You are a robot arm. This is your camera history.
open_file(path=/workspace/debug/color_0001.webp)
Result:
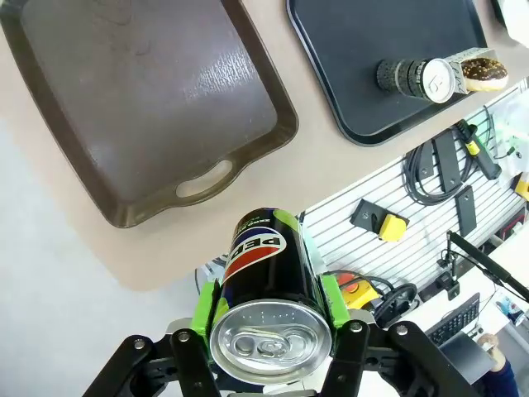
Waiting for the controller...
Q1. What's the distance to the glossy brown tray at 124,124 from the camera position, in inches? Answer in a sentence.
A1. Seen from the camera, the glossy brown tray at 124,124 lies at a depth of 13.7 inches.

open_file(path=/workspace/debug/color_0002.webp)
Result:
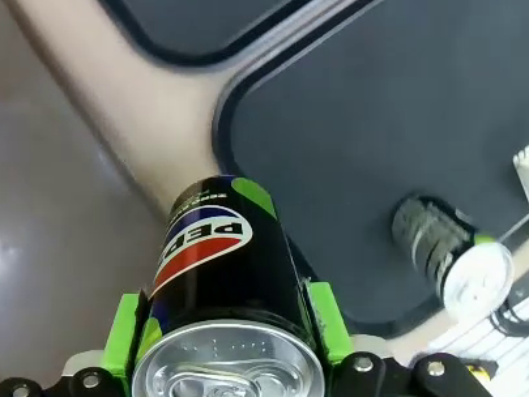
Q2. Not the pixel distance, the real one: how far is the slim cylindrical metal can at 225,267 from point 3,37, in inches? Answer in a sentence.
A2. In the real scene, the slim cylindrical metal can at 225,267 and point 3,37 are separated by 11.2 inches, point to point.

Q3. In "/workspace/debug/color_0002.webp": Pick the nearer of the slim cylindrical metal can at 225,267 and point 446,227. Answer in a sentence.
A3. Looking at the slim cylindrical metal can at 225,267 and point 446,227, what sits nearer the lens is the slim cylindrical metal can at 225,267.

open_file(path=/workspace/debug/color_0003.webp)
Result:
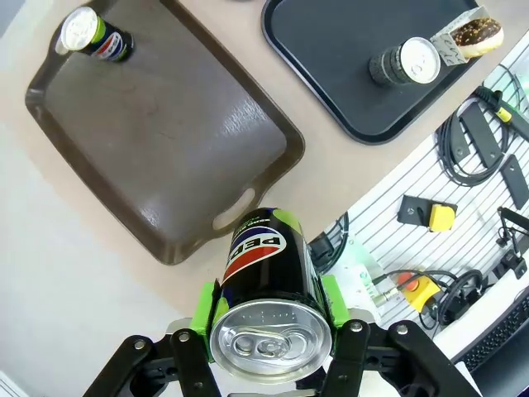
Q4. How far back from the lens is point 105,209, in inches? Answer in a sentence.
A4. The distance from the camera to point 105,209 is 16.5 inches.

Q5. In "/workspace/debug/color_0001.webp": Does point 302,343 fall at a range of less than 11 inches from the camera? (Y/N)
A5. Y

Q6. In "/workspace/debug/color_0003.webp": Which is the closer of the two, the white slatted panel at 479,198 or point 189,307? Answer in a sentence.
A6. Of the white slatted panel at 479,198 and point 189,307, nearest the camera position is point 189,307.

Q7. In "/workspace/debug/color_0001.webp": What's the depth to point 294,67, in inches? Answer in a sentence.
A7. Relative to the camera, point 294,67 sits at a depth of 14.1 inches.

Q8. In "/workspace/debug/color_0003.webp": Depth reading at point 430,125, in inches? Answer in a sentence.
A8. The distance from the camera to point 430,125 is 16.0 inches.

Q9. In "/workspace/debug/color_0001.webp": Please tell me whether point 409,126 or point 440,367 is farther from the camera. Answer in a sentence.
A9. Of point 409,126 and point 440,367, the more distant from the viewpoint is point 409,126.

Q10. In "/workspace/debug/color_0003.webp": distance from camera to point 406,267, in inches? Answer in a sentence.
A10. The estimated depth of point 406,267 from the camera is 25.7 inches.

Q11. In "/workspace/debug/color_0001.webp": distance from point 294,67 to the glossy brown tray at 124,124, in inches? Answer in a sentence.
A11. The 3D distance between point 294,67 and the glossy brown tray at 124,124 comes to 9.1 inches.

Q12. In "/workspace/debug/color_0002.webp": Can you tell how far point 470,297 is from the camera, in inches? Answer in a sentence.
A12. Measured from the camera, point 470,297 is 10.9 inches away.

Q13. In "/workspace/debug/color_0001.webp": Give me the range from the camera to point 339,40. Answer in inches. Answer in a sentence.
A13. Point 339,40 sits 13.9 inches from the camera.

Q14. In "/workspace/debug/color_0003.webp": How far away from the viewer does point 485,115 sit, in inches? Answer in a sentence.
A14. The range from the camera to point 485,115 is 21.2 inches.

